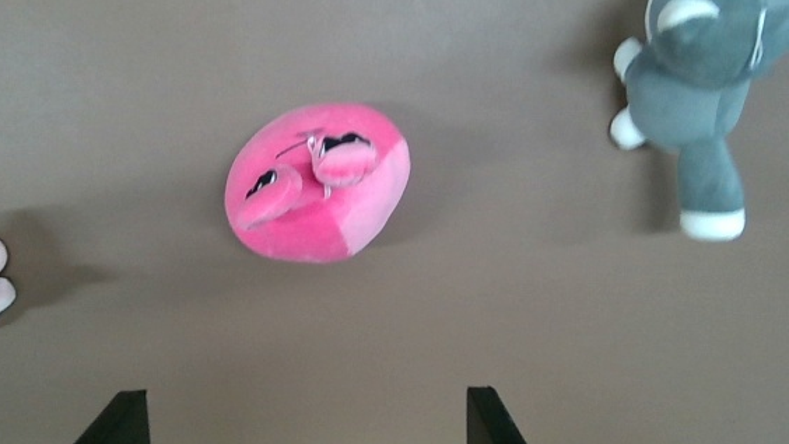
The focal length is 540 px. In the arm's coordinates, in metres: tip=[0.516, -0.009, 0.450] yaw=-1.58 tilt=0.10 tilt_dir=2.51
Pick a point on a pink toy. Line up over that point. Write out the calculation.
Pink toy: pixel (316, 182)
Where the gripper would land: (349, 199)
Offset right in the picture ≈ -0.027 m
Offset up in the picture ≈ 0.017 m
Picture right, in the arm's axes = (cos(yaw), sin(yaw)) = (cos(-1.58), sin(-1.58)) = (-0.009, -1.000)
Picture up, in the arm's axes = (-sin(yaw), cos(yaw)) = (1.000, -0.009)
Move = offset right × picture right + offset up × picture up = -0.027 × (-0.009, -1.000) + 0.017 × (1.000, -0.009) = (0.017, 0.027) m
New position = tip + move = (0.516, -0.009) + (0.017, 0.027) = (0.533, 0.018) m
Distance to move = √(0.017² + 0.027²) = 0.032 m
Already lined up (within 0.02 m)? 0.032 ≥ 0.02, so no
